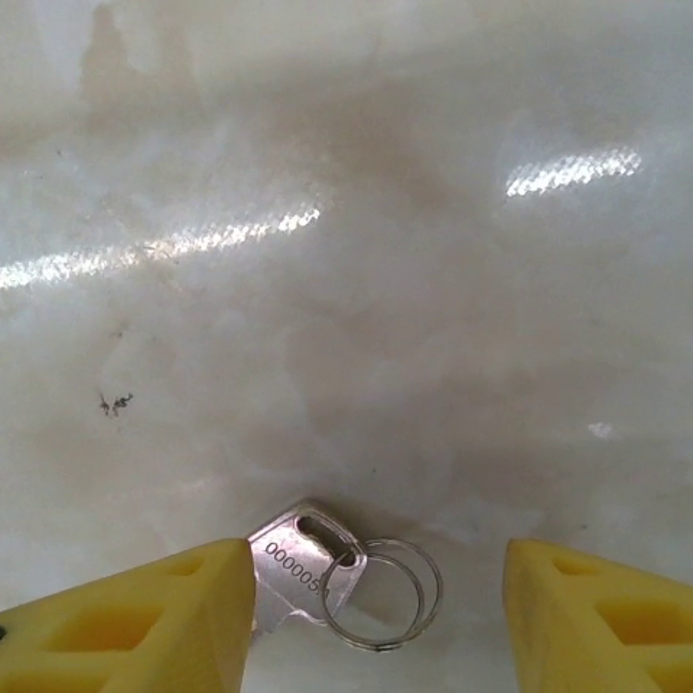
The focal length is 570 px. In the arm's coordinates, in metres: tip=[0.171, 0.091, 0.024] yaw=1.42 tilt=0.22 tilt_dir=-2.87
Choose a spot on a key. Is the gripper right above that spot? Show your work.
Key: pixel (293, 562)
Going straight down, the gripper lands at: (387, 512)
Gap right in the picture ~ -0.020 m
Gap up in the picture ~ -0.011 m
Picture right, in the arm's axes = (cos(yaw), sin(yaw)) = (cos(1.42), sin(1.42)) = (0.150, 0.989)
Picture up, in the arm's axes = (-sin(yaw), cos(yaw)) = (-0.989, 0.150)
Move = gap right * picture right + gap up * picture up = -0.020 * (0.150, 0.989) + (-0.011) * (-0.989, 0.150) = (0.008, -0.021) m
New position = tip + move = (0.171, 0.091) + (0.008, -0.021) = (0.179, 0.070) m
Length of the move = sqrt(0.008**2 + (-0.021)**2) = 0.022 m
Lined up (within 0.02 m)? 0.022 >= 0.02, so no
